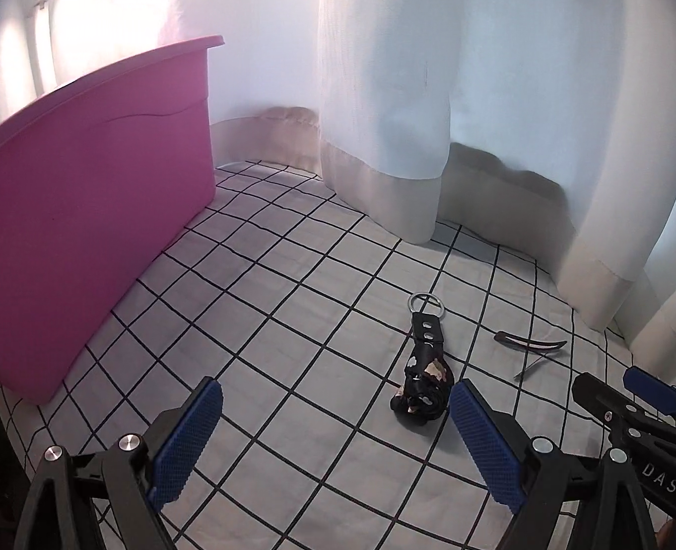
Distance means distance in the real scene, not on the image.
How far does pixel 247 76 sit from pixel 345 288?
0.296 metres

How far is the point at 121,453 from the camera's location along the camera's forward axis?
0.183 ft

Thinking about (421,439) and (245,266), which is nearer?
(421,439)

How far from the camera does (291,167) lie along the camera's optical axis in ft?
1.286

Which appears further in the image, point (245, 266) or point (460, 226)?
point (460, 226)

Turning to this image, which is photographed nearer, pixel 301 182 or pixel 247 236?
pixel 247 236

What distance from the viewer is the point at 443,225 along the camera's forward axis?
31.1 centimetres

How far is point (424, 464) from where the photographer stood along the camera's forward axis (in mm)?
148

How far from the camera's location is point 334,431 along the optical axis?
0.164 meters

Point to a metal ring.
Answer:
(426, 305)

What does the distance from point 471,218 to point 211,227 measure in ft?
0.891

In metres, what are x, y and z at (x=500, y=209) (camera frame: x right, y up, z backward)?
(0.166, 0.069, -0.278)

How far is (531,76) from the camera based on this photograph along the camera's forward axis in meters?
0.188

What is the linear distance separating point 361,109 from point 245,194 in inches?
6.78

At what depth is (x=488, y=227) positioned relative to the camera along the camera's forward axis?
0.968ft

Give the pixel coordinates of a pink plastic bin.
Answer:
(64, 243)

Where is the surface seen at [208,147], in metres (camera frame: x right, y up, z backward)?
(-0.134, 0.135, -0.278)

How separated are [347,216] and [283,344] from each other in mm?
157

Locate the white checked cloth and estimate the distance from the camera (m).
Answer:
(287, 342), 0.206 m

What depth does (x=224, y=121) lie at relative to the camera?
0.349 meters
